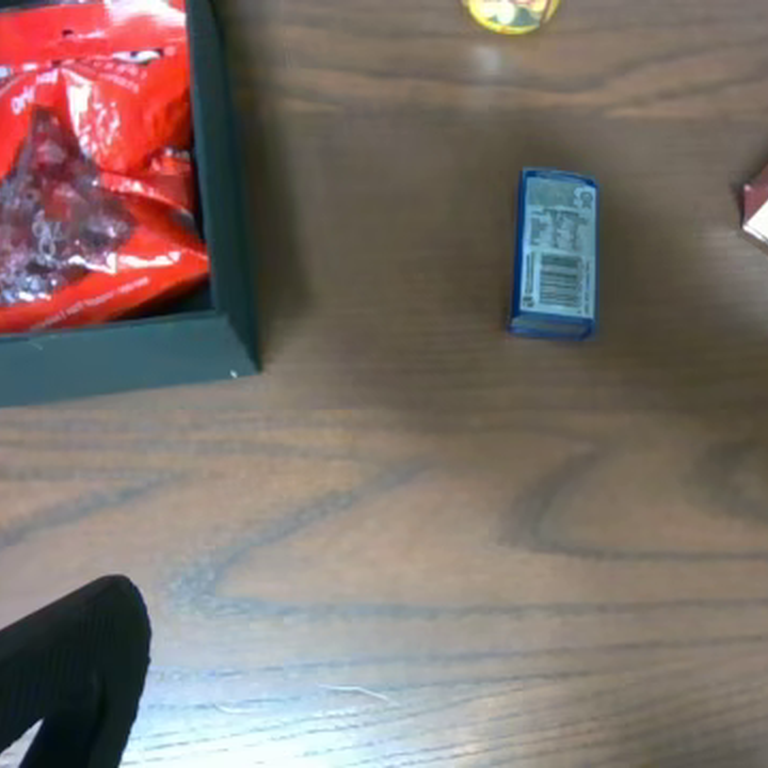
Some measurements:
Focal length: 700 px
Q1. would the small blue box @ (x=557, y=195) be more than 6.7 cm across
Yes or no?
A1. no

Q2. how big is the small blue box @ (x=557, y=195) lengthwise
Answer in a sentence.
A2. The longest visible dimension of the small blue box @ (x=557, y=195) is 7.9 cm.

Q3. How far from the camera would you say the small blue box @ (x=557, y=195) is? Answer in a sentence.
A3. The z-distance from the camera to the small blue box @ (x=557, y=195) is 32.8 cm.

